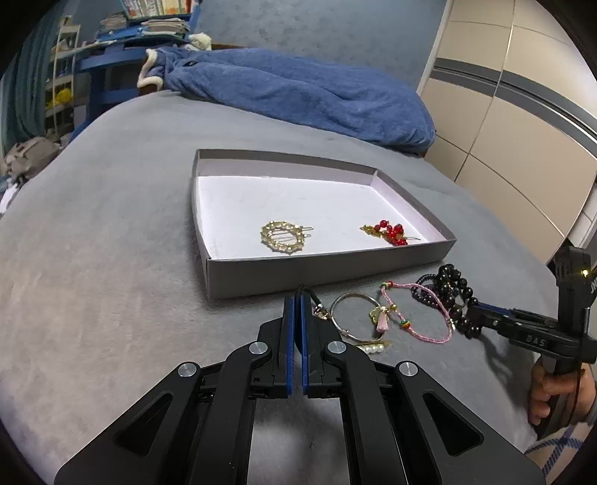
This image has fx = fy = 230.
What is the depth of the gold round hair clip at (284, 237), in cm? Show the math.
Physical size: about 4.1 cm
Edge pixels: (259, 232), (304, 242)
Apparent size = sqrt((304 - 259)^2 + (242 - 232)^2) = 46 px
Distance from the camera = focal length * physical size / apparent size = 230 * 4.1 / 46 = 20.5 cm
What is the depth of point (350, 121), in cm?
87.0
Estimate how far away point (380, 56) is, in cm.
129.5
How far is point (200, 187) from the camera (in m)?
0.236
